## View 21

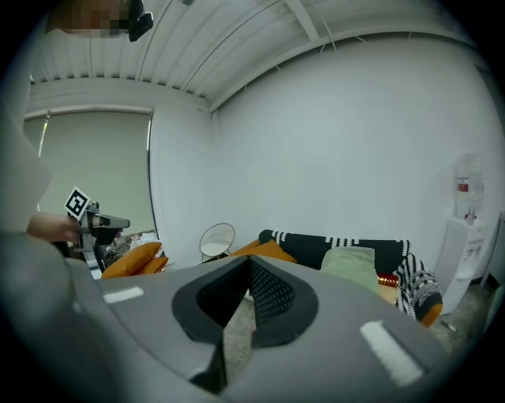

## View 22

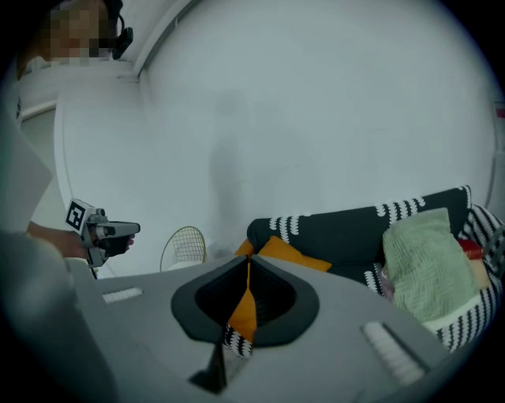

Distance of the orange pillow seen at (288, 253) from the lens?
0.63m.
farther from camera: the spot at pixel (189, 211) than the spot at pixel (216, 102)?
Yes.
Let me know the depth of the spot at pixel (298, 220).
0.74m.
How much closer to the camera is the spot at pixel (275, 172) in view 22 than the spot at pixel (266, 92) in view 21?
0.65m.
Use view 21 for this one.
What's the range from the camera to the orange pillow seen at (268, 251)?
1.34m.
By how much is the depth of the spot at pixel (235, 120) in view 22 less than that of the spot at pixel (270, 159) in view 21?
0.83m.
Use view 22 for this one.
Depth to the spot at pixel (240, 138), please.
0.69m.
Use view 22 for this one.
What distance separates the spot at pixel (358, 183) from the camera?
0.51m.
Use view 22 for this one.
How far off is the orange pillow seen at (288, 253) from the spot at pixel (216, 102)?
1.05m.
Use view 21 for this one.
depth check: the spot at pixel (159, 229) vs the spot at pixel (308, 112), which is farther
The spot at pixel (159, 229).
